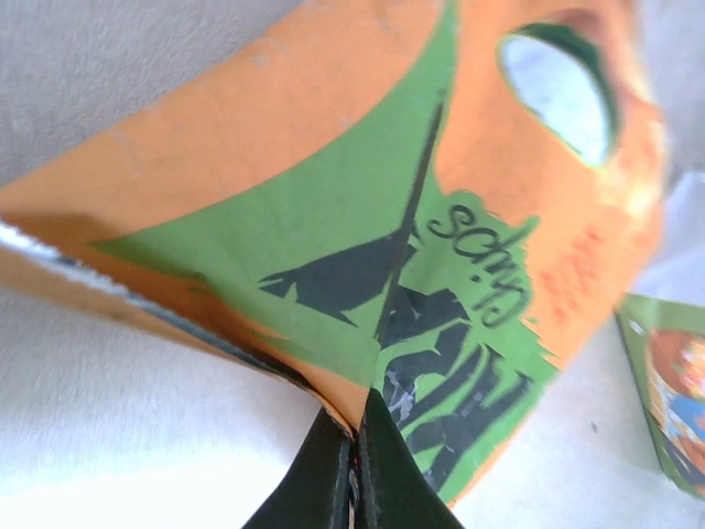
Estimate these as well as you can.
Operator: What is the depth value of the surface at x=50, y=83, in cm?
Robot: 8.8 cm
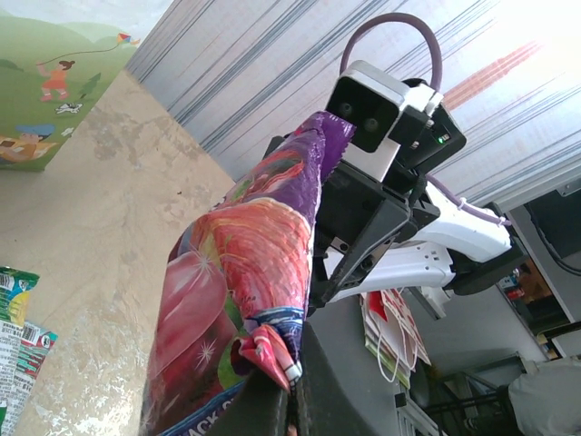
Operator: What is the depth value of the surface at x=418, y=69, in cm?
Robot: 63.9 cm
